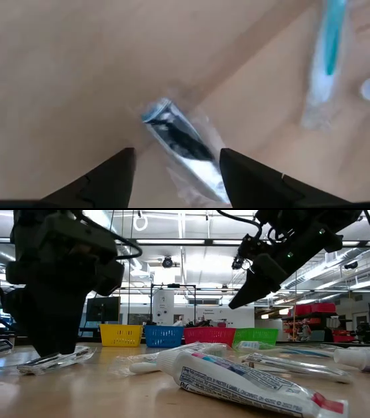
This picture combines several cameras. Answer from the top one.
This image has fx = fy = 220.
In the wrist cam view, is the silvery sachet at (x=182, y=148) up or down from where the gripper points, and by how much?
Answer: 0.4 cm up
